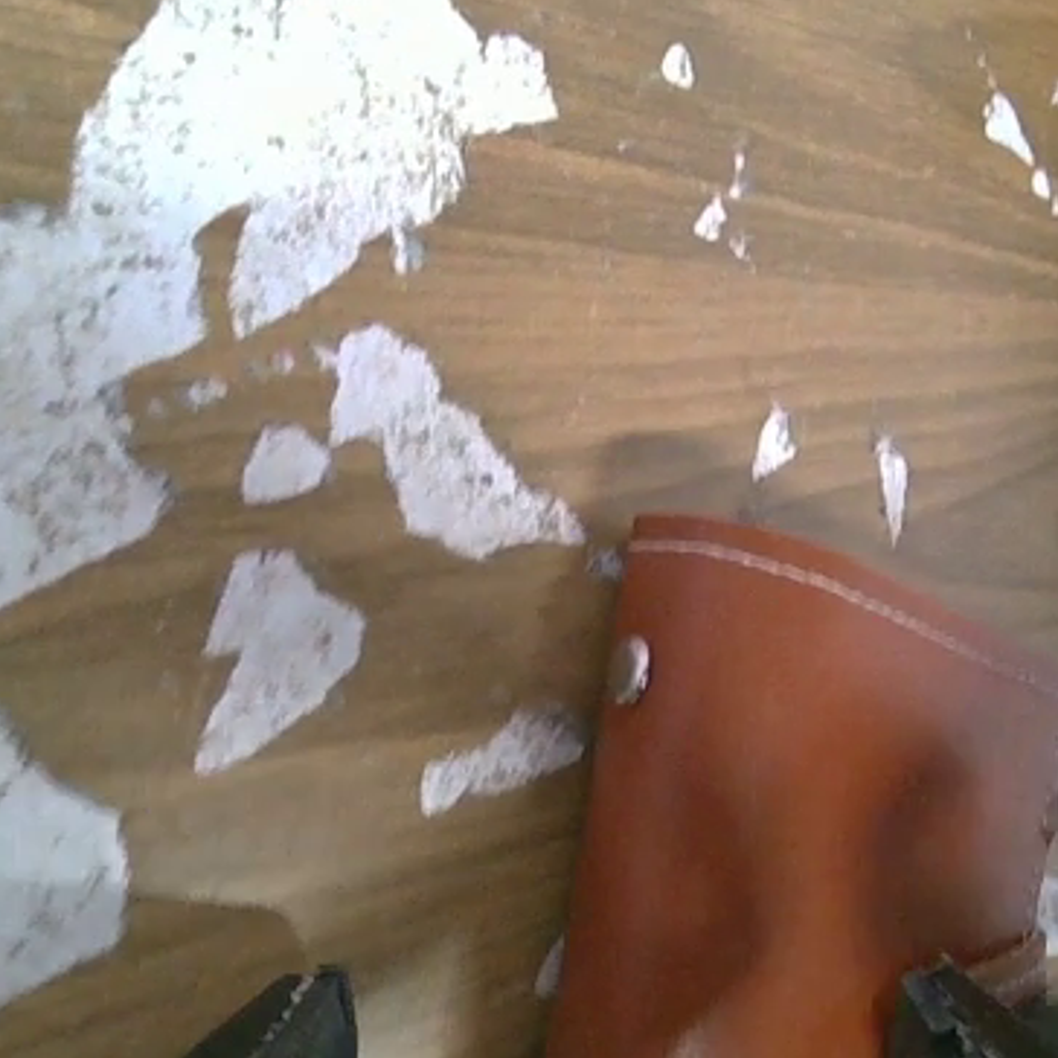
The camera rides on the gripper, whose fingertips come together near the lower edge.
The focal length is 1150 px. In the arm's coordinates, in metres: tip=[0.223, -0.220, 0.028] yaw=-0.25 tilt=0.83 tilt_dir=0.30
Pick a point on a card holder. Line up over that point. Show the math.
Card holder: at (806, 887)
Where the gripper would land: (478, 982)
Gap right in the image ~ 0.026 m
Gap up in the image ~ 0.008 m
Image right, in the arm's axes = (cos(yaw), sin(yaw)) = (cos(-0.25), sin(-0.25)) = (0.969, -0.247)
Image up, in the arm's axes = (-sin(yaw), cos(yaw)) = (0.247, 0.969)
Move = gap right * image right + gap up * image up = 0.026 * (0.969, -0.247) + 0.008 * (0.247, 0.969) = (0.027, 0.001) m
Goal = tip + move = (0.223, -0.220) + (0.027, 0.001) = (0.250, -0.219) m
Distance to move = sqrt(0.027**2 + 0.001**2) = 0.027 m
Already lined up (within 0.02 m)? 0.027 >= 0.02, so no
